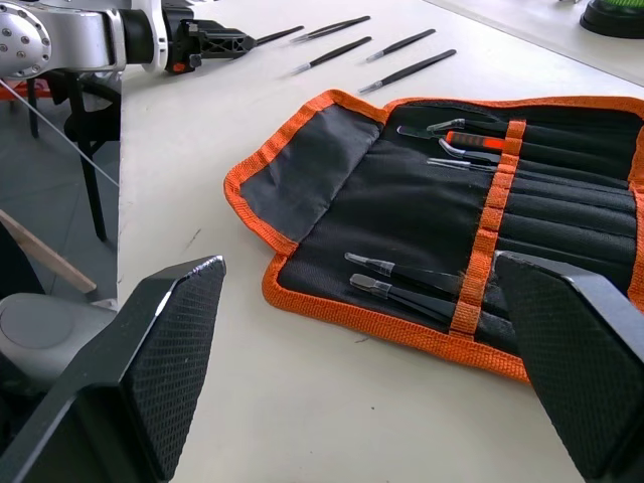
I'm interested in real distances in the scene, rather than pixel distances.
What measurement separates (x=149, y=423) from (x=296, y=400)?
90 millimetres

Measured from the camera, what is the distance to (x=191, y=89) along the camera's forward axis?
37.4 centimetres

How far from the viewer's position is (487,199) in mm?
205

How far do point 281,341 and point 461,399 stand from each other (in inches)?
2.86

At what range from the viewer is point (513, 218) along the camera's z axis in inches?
7.58

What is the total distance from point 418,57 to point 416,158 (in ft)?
0.565

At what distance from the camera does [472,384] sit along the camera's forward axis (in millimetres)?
143

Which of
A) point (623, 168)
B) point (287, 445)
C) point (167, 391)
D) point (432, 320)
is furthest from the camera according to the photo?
point (623, 168)

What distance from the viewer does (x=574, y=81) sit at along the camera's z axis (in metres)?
0.294

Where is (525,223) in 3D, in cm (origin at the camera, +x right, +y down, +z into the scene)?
(9.9, -0.7, 18.9)

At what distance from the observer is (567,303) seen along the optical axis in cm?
7.2

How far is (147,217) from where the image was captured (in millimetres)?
239

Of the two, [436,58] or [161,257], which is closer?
[161,257]

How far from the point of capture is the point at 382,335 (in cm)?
16.0

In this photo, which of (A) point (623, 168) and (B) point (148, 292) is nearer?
(B) point (148, 292)

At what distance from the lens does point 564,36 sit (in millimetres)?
356

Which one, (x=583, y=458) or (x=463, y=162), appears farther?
(x=463, y=162)

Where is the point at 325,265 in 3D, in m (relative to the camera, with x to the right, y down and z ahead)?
(0.002, 0.013, 0.189)

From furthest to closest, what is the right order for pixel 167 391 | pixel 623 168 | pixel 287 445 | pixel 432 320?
pixel 623 168 > pixel 432 320 > pixel 287 445 > pixel 167 391

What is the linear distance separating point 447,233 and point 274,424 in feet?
0.387

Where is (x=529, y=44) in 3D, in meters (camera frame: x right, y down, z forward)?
(0.190, -0.177, 0.354)

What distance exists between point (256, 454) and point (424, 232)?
0.124 meters

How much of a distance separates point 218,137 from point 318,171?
0.107 meters
